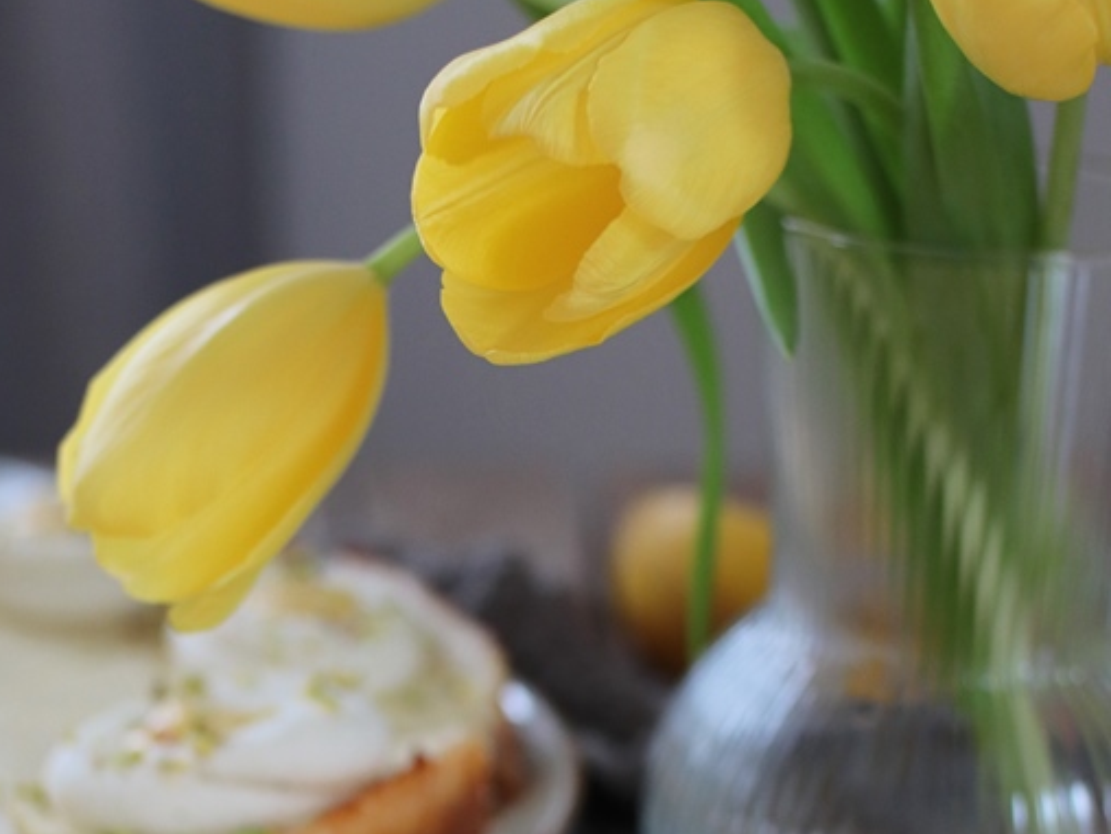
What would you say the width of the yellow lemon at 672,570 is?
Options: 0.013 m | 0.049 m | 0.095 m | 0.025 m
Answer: 0.049 m
